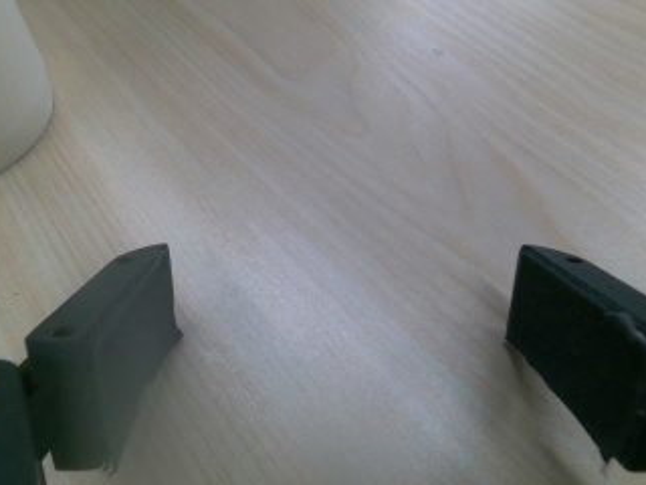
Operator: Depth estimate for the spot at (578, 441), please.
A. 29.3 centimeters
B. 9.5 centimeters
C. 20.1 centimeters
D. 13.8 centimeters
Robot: B
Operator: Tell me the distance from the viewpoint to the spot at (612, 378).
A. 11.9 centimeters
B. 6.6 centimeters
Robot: B
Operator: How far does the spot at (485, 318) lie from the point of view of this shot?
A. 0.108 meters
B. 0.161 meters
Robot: A
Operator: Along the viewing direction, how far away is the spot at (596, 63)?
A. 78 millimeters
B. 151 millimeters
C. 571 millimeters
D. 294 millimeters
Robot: B
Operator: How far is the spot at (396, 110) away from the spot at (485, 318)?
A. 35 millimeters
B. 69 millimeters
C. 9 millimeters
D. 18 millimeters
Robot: B
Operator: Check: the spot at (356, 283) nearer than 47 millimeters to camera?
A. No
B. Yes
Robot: A
